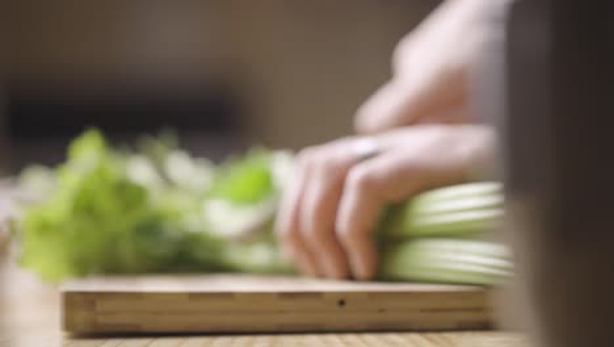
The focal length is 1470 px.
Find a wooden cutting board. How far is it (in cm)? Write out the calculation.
Pixel: (266, 306)
Opposite edges: (62, 302), (491, 310)
Span in pixels = √((491 − 62)² + (310 − 302)²) = 429 px
True span ≈ 29.0 cm
Depth = focal length × true span ÷ span in pixels = 1470 × 29.0 ÷ 429 = 99.4 cm
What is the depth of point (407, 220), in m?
1.071
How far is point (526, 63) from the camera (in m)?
0.689
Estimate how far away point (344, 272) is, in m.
1.099
